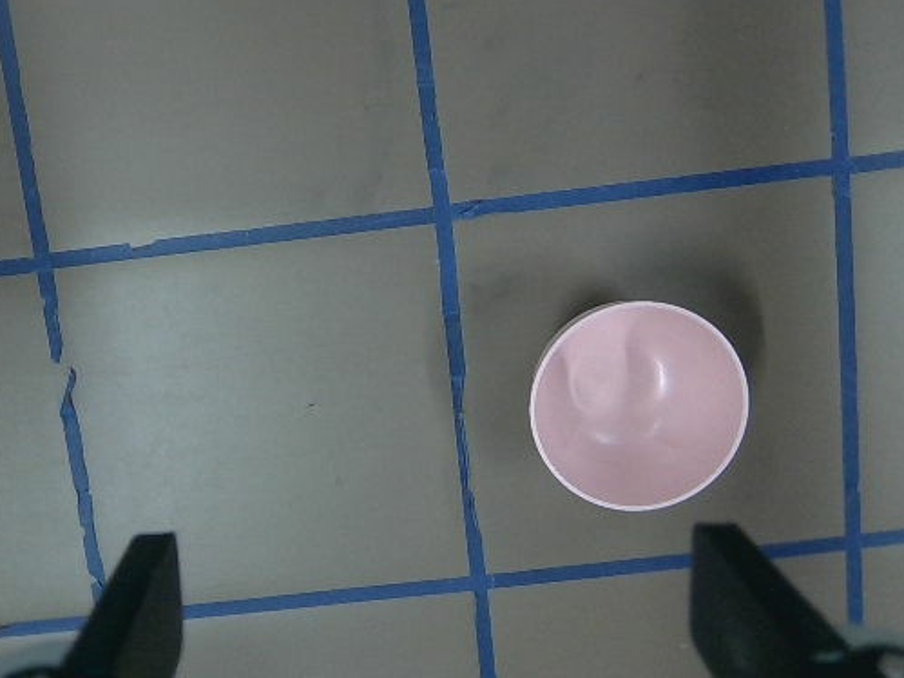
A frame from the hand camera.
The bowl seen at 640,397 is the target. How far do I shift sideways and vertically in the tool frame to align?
Right 15.2 cm and down 7.2 cm

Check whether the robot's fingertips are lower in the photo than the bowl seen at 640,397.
Yes

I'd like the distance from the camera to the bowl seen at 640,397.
51.7 cm

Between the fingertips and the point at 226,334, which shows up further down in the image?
The fingertips

